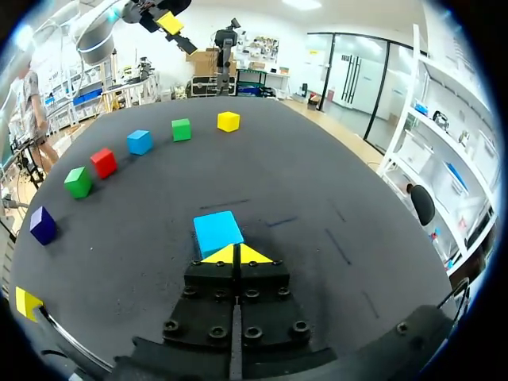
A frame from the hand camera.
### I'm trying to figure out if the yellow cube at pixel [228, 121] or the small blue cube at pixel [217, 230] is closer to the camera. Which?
small blue cube

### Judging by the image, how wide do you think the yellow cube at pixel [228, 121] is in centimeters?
4.1

